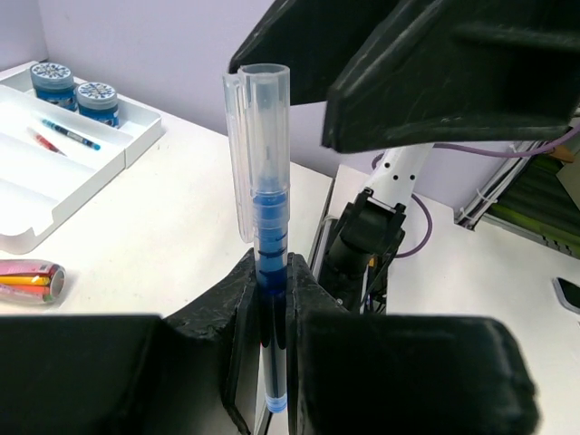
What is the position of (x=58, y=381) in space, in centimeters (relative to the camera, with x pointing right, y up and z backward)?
(-2.0, -1.4, -3.0)

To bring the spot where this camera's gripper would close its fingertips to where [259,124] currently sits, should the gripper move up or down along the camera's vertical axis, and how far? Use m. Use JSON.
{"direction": "up", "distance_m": 0.040}

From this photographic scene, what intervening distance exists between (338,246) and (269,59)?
1.467ft

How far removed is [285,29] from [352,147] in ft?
0.147

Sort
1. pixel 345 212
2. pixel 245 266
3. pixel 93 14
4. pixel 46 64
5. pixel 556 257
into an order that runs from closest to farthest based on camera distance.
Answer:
pixel 245 266 → pixel 345 212 → pixel 46 64 → pixel 93 14 → pixel 556 257

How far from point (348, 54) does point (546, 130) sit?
61mm

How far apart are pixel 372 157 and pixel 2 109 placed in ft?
2.282

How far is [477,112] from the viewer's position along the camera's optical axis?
0.093 meters

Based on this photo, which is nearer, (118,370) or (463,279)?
(118,370)

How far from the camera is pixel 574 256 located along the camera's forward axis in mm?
813

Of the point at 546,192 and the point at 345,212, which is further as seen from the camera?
the point at 546,192

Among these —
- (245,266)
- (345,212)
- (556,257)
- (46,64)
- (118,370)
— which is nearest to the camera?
(118,370)

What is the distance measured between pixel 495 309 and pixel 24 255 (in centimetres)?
71.8

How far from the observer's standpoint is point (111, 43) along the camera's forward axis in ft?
2.429

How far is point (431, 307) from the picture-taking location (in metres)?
0.573

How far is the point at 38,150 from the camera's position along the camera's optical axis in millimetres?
554

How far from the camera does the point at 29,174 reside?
0.528 meters

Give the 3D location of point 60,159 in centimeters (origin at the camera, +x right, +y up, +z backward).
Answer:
(-36.1, 9.6, -55.4)

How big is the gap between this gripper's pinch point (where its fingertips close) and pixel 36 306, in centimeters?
38.3

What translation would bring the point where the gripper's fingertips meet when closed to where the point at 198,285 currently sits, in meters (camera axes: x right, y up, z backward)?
(-0.117, -0.070, -0.331)

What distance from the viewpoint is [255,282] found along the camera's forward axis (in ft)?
0.357

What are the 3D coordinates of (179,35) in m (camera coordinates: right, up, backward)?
(-0.218, 0.365, -0.697)

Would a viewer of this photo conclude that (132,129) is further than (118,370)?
Yes

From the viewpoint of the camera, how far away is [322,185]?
732mm

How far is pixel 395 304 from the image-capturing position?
556mm

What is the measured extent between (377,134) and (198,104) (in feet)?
2.550

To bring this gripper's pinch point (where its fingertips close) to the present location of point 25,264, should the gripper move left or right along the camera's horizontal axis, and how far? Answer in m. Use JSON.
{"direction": "left", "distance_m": 0.285}
